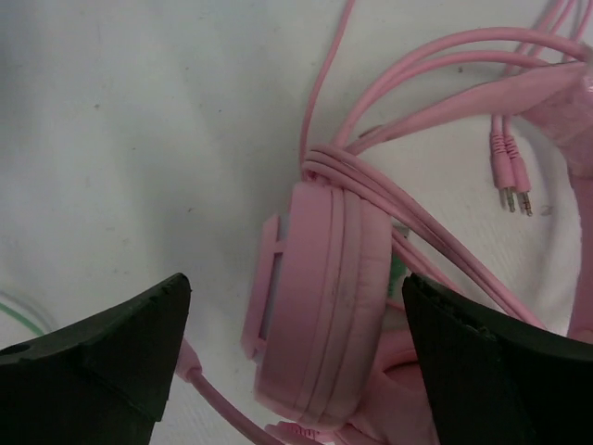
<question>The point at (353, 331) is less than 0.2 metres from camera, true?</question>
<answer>yes</answer>
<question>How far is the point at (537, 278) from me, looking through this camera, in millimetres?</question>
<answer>214 millimetres</answer>
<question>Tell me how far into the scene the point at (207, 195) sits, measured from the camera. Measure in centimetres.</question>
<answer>21.9 centimetres</answer>
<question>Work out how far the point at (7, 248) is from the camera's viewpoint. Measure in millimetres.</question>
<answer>222 millimetres</answer>
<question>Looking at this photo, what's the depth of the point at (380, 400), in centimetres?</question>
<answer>13.8 centimetres</answer>
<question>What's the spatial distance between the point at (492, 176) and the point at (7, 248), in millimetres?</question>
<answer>297 millimetres</answer>
